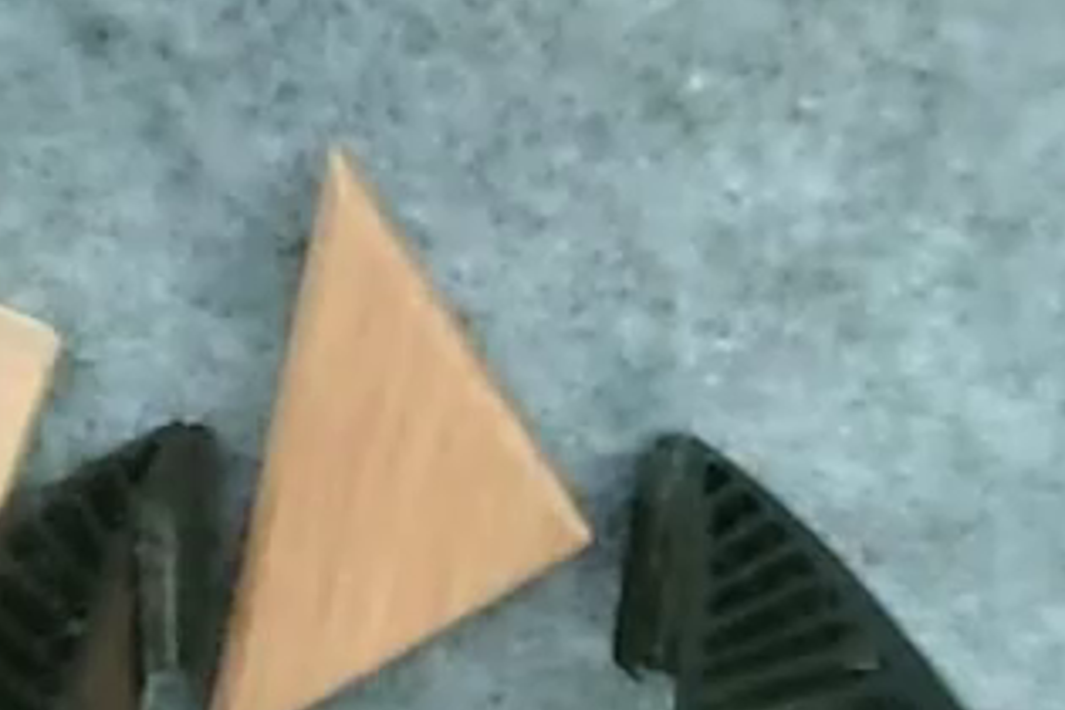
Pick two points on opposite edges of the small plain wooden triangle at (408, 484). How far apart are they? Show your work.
Real size ≈ 2.4 cm
Opposite edges: (264, 454), (581, 521)
Size in the image = √((581 − 264)² + (521 − 454)²) = 324 px
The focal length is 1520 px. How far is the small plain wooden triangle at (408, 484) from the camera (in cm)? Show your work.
Depth = focal length × real size ÷ size in the image = 1520 × 2.4 ÷ 324 = 11.3 cm
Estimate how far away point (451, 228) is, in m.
0.116
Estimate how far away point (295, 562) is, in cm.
11.1
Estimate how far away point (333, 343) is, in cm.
11.0
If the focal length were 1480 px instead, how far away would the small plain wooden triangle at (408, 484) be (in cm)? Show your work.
Depth = focal length × real size ÷ size in the image = 1480 × 2.4 ÷ 324 = 11.0 cm
